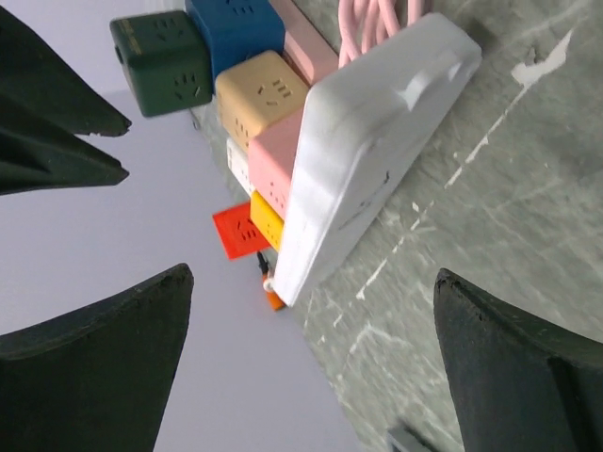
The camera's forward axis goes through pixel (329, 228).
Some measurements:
What is the camera-relative position of the plug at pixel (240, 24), in cm, with the axes x right, y down, z forward? [-6.6, -15.1, 29.9]
